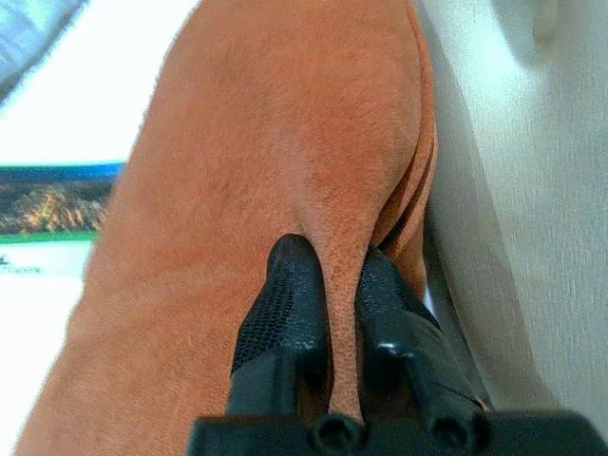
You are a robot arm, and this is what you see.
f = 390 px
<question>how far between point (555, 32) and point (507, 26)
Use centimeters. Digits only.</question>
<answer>2.8</answer>
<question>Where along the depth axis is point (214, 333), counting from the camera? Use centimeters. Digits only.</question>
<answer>10.5</answer>
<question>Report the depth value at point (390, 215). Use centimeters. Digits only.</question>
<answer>9.5</answer>
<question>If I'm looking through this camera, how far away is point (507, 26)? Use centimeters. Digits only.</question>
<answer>16.4</answer>
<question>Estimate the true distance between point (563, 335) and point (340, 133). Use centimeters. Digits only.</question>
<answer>11.4</answer>
